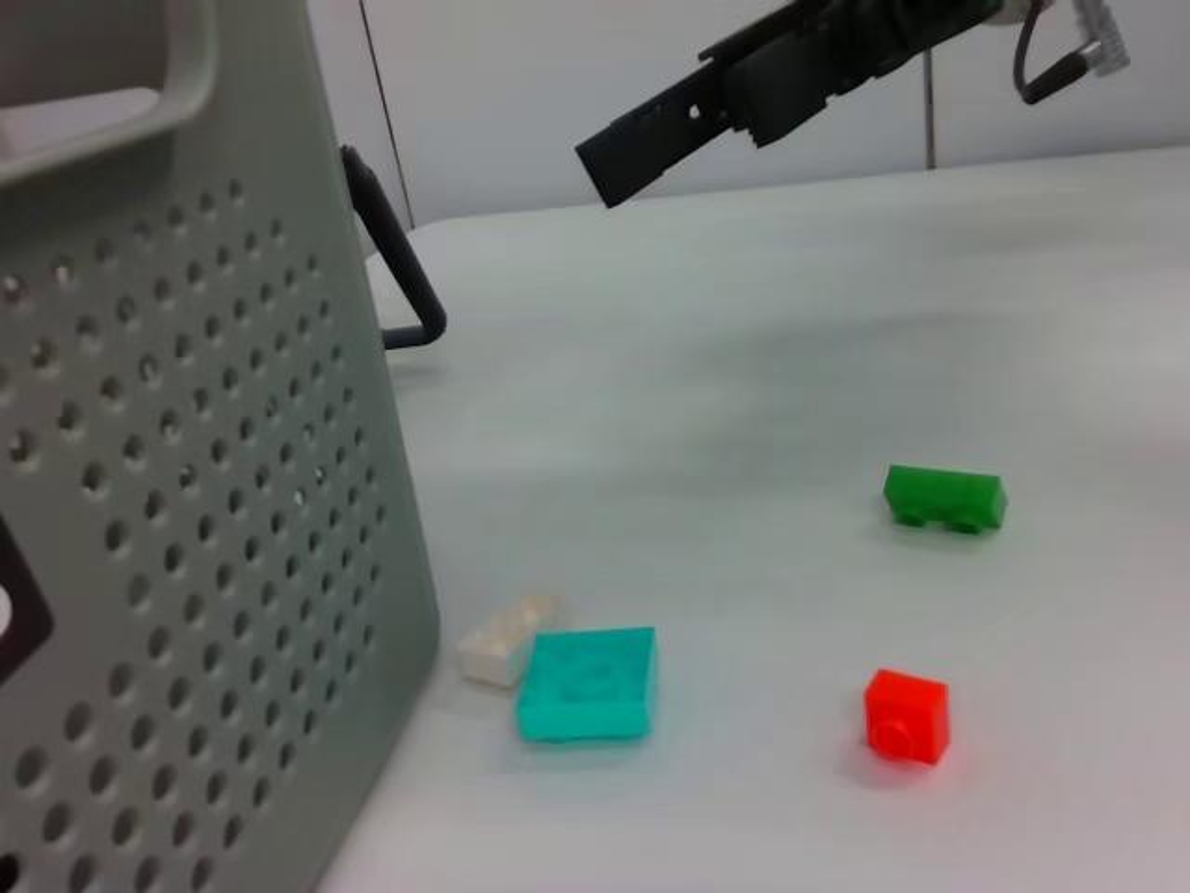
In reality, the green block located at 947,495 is 2 cm wide.
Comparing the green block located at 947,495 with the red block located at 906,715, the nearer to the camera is the red block.
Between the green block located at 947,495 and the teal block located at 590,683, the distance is 12 cm.
